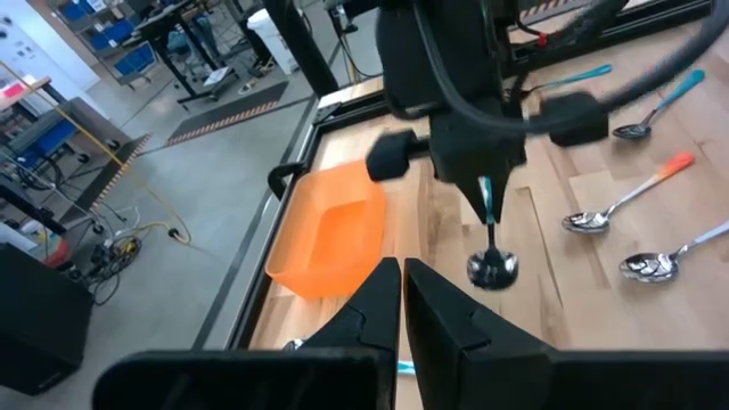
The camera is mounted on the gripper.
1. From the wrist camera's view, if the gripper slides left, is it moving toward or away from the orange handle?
Away from.
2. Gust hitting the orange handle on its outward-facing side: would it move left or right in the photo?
Left.
